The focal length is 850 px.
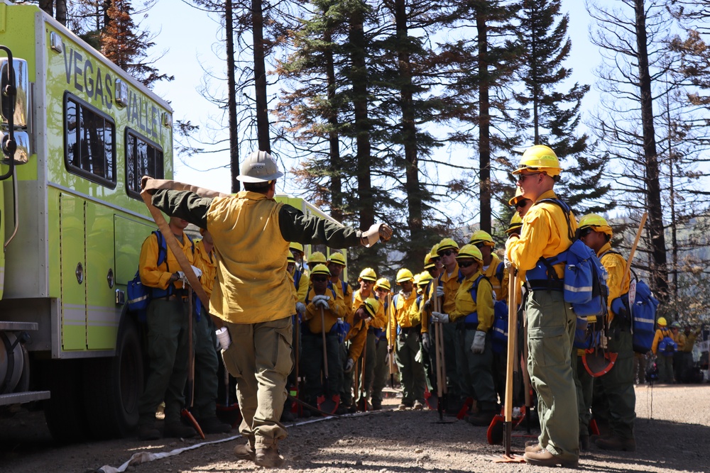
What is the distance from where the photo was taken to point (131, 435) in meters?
8.88

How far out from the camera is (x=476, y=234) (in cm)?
1125

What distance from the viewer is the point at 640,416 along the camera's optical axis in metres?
11.9

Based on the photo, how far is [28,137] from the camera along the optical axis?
679cm

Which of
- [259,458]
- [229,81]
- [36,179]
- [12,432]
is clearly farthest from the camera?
[229,81]

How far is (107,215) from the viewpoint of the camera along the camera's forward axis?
8.44 m

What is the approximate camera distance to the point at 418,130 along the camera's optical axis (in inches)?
997

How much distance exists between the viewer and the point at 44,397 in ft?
22.7

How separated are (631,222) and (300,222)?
2721cm

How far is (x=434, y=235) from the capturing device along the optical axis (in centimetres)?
2438

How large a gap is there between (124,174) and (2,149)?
2.58 m

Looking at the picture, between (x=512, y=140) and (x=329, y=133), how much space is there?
628 cm

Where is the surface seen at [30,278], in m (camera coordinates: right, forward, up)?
(-2.65, 6.94, -0.34)

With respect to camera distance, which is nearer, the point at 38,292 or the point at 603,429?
the point at 38,292

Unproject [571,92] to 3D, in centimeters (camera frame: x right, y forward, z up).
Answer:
(820, 3219, 546)

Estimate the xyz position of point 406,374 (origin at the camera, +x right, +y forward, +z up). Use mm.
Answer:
(861, 14195, -2315)

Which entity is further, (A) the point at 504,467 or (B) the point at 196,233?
(B) the point at 196,233

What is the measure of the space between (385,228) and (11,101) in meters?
2.93

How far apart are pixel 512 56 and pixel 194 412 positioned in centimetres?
1897

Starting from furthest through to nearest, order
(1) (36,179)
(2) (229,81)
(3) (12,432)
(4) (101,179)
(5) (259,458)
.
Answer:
1. (2) (229,81)
2. (3) (12,432)
3. (4) (101,179)
4. (1) (36,179)
5. (5) (259,458)

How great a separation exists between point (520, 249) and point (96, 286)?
4.10m

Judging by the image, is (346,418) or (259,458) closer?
(259,458)

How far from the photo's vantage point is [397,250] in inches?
983
